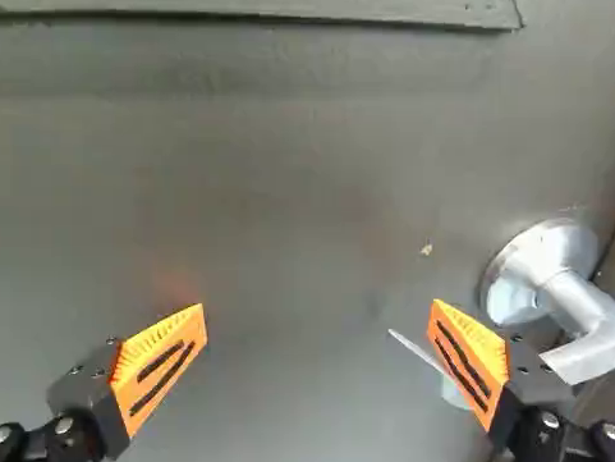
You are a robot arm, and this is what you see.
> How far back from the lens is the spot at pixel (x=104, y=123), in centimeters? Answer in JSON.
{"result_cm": 12.0}
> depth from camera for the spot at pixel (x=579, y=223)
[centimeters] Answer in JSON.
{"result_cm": 20.4}
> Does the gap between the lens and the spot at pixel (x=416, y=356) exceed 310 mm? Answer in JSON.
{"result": false}
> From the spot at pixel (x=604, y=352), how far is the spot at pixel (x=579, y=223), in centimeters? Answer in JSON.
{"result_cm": 9.2}
